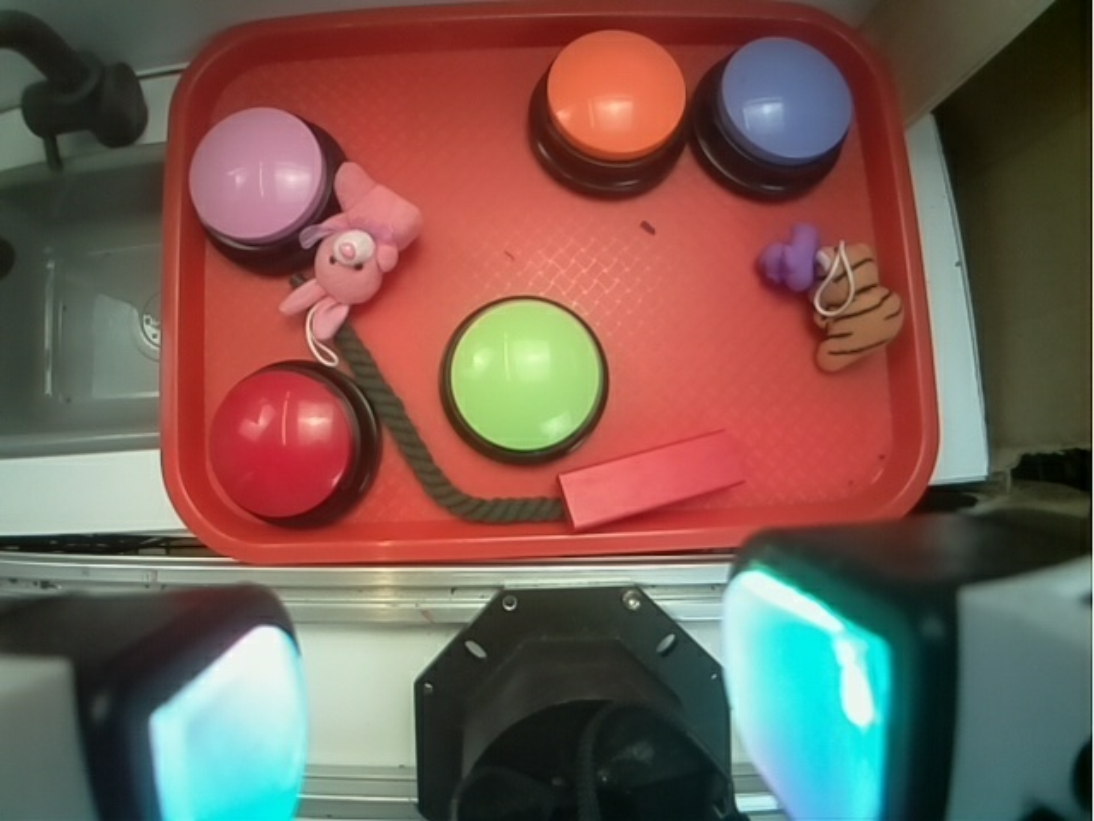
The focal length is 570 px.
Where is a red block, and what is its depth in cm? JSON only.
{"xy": [652, 481], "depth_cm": 28.5}
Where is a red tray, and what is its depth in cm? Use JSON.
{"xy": [187, 307], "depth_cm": 29.4}
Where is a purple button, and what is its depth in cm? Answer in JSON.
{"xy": [783, 103], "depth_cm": 28.3}
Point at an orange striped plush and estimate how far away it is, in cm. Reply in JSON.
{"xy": [855, 307], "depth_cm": 27.8}
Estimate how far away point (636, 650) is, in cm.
26.8
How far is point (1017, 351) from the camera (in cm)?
29.7
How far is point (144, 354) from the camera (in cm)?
30.3
